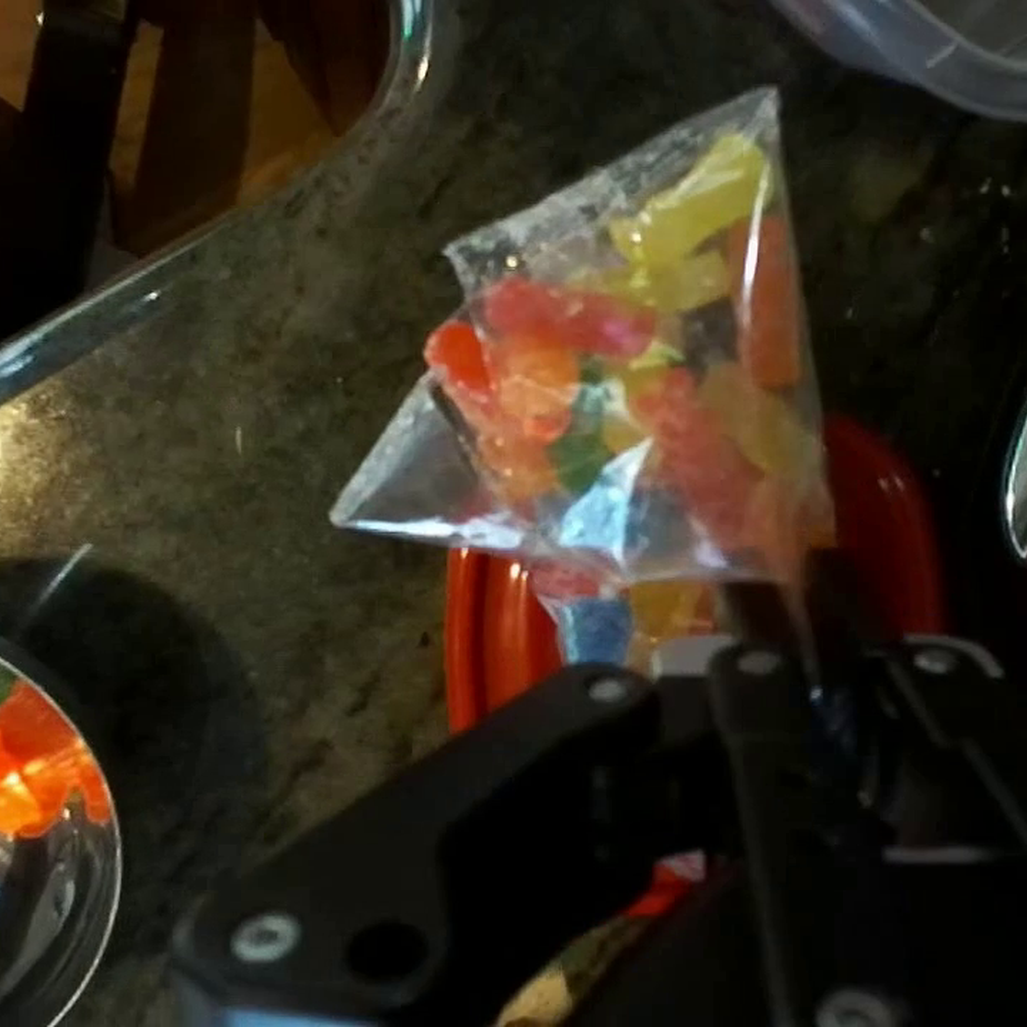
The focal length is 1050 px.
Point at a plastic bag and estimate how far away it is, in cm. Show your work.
Pixel: (599, 447)
Endpoints: (509, 217), (707, 613)
Size in the image = √((707 − 509)² + (613 − 217)²) = 443 px
True size ≈ 7.5 cm
Distance from the camera = focal length × true size ÷ size in the image = 1050 × 7.5 ÷ 443 = 17.8 cm
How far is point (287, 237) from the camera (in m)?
0.297
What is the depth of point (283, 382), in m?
0.301
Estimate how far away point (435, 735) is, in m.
0.322
